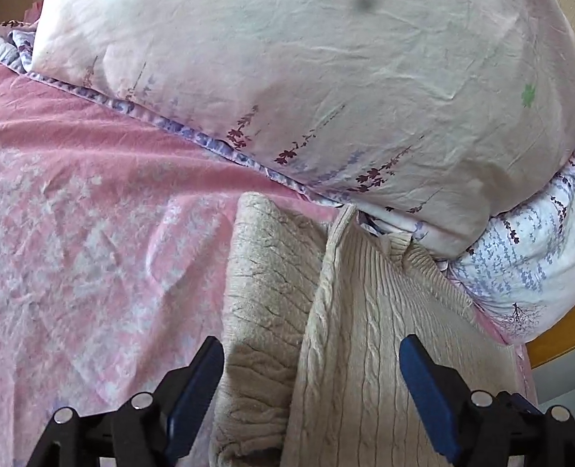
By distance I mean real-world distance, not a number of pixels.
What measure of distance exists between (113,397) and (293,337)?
94mm

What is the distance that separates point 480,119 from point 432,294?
0.212 m

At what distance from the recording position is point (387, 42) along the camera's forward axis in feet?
0.453

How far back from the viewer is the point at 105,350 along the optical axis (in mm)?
103

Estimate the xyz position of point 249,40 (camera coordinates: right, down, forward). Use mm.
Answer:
(-22, -104, 135)

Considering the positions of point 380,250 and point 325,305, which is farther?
point 380,250

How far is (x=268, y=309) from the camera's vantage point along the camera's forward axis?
14.2cm

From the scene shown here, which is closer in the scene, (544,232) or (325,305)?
(325,305)

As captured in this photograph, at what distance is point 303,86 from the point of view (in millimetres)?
156

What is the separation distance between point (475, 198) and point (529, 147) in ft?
0.250

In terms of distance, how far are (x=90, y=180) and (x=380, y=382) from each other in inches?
8.22

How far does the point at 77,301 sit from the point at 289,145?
155mm

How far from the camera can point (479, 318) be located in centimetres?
39.0

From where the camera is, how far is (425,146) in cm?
18.7

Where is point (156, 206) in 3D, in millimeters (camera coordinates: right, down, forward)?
(-77, -17, 163)

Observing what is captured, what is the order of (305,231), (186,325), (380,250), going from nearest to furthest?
(186,325) < (305,231) < (380,250)

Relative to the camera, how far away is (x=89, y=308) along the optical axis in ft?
0.357

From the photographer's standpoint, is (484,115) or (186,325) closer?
(186,325)

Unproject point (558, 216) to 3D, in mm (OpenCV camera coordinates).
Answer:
(353, -36, 270)

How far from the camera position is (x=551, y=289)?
0.332 m

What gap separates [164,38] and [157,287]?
13.6cm

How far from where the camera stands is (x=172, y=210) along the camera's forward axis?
16.7cm

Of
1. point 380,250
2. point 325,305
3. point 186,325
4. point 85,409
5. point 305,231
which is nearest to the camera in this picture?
point 85,409
